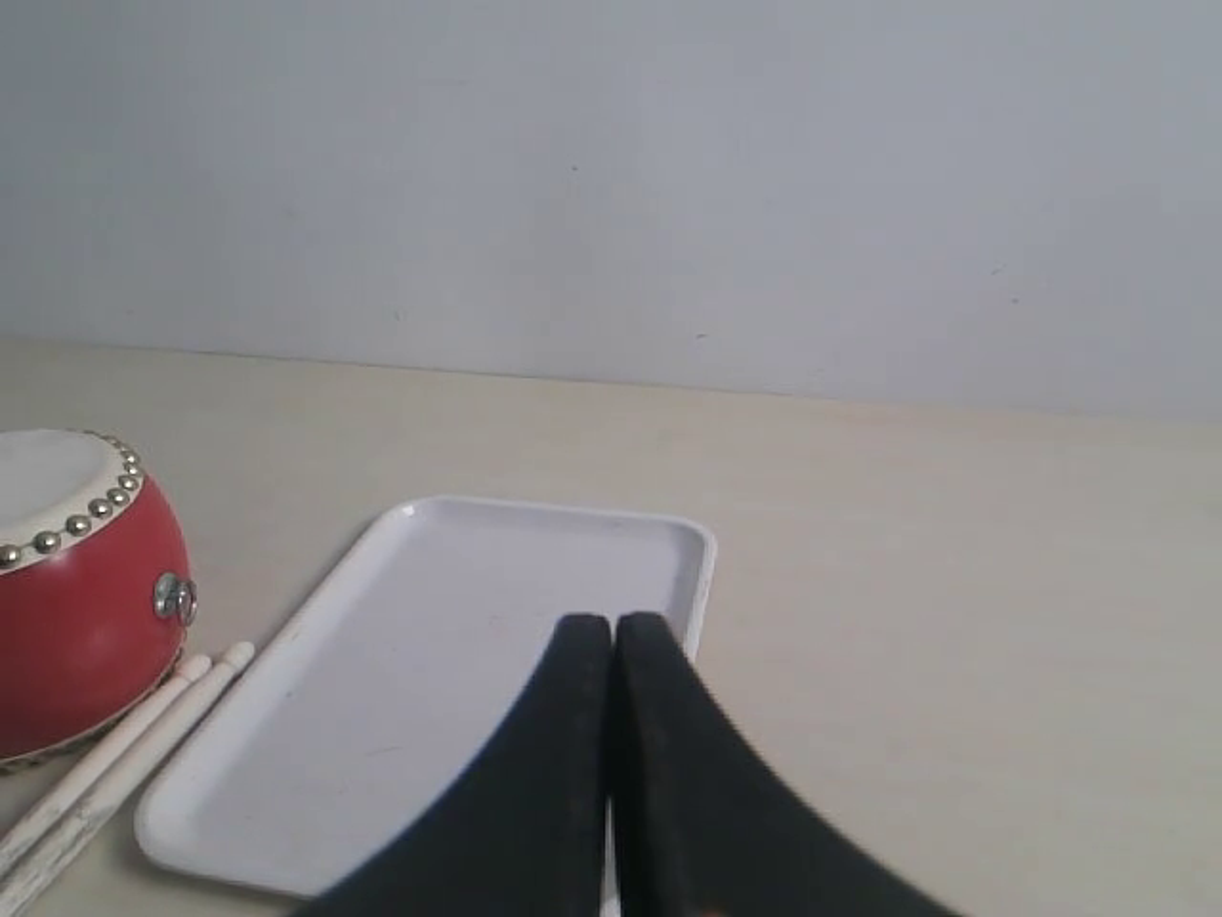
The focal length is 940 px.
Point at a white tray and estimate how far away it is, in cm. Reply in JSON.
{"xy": [396, 669], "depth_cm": 43.5}
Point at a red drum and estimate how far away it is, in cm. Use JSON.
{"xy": [96, 574], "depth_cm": 37.5}
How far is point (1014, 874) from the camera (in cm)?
33.1
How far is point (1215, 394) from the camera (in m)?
0.620
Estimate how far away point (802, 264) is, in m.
0.643
